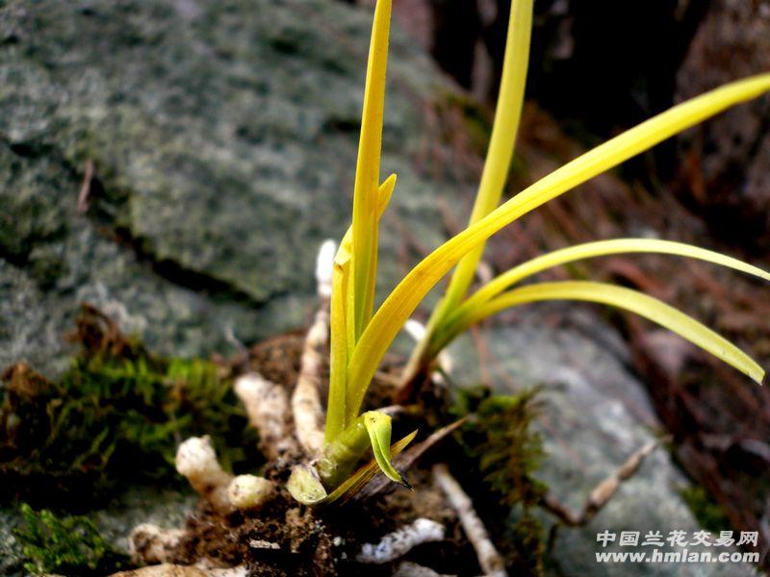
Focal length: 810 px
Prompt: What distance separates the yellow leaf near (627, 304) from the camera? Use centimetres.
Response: The depth is 20.5 centimetres.

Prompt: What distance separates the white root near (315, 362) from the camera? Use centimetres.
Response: The depth is 23.9 centimetres.

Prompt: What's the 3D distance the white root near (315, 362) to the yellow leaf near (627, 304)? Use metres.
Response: Roughly 0.090 metres in a straight line.

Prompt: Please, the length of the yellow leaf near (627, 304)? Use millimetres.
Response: About 75 millimetres.

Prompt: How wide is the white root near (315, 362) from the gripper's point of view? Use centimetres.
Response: Best guess: 0.6 centimetres.

